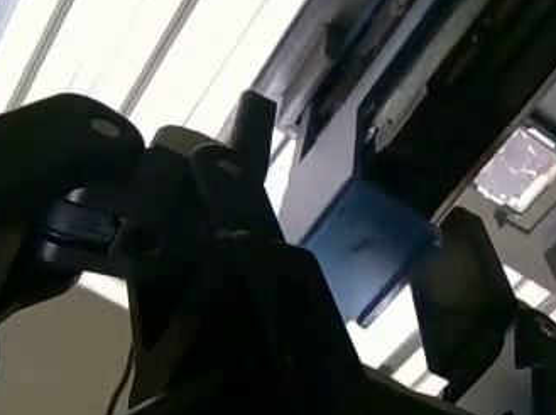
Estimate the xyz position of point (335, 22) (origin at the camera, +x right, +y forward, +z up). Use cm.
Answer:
(2.3, 25.8, 7.2)

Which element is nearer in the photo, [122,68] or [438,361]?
[438,361]

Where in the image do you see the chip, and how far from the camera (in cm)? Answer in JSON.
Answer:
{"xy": [524, 166], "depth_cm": 26.4}

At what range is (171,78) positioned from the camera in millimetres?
278

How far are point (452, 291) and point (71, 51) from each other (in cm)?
20.3

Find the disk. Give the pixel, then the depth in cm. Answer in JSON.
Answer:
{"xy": [501, 5], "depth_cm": 10.9}

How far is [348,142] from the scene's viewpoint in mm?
139

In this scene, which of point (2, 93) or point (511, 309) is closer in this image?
point (511, 309)

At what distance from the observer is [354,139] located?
13.6cm

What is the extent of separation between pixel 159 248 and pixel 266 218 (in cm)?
1.7

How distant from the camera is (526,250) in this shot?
0.291 meters

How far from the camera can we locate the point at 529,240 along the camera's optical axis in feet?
0.943

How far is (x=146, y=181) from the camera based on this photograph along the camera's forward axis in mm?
106

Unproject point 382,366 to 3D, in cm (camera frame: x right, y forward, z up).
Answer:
(5.5, 34.6, -8.3)

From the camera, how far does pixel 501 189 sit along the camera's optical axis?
0.270m

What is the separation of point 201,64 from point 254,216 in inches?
7.13

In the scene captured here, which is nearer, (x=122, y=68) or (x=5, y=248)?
(x=5, y=248)

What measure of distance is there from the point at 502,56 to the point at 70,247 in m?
0.076

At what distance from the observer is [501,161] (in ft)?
0.863
